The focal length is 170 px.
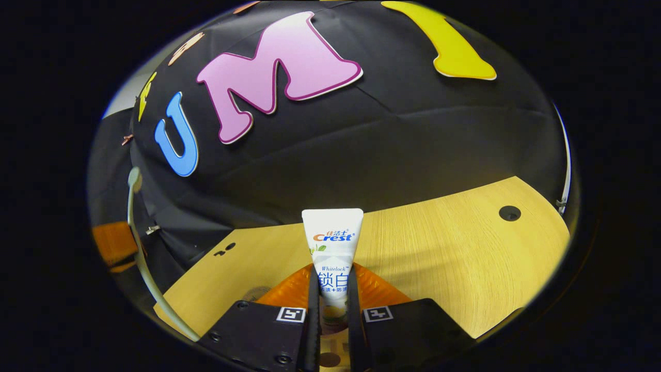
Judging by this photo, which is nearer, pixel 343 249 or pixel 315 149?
pixel 343 249

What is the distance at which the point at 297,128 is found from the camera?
30.4 cm

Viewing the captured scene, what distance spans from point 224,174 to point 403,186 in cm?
46.6

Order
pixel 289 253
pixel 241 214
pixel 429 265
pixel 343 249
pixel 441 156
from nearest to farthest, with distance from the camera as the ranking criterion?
pixel 343 249 → pixel 429 265 → pixel 441 156 → pixel 289 253 → pixel 241 214

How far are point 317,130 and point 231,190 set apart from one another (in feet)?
1.111

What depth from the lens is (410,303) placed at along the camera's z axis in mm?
61

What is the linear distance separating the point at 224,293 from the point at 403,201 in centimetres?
47.0

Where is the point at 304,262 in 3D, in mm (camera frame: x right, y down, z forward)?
(-52, 158, 292)

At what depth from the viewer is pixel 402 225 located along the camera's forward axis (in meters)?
0.287

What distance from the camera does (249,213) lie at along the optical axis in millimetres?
487

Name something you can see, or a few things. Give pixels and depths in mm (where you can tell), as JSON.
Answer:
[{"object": "cup", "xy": [335, 320]}, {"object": "toothbrush", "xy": [135, 233]}, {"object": "white toothpaste tube", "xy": [333, 240], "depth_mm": 114}]

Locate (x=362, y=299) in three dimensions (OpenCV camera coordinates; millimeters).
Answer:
(19, 75, 80)

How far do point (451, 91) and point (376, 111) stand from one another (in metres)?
0.169

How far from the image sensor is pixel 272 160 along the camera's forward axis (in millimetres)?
354

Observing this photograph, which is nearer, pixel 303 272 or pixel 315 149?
pixel 303 272

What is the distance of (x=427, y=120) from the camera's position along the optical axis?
0.808ft

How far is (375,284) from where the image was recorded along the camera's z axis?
0.097 metres

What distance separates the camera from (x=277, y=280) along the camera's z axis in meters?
0.259
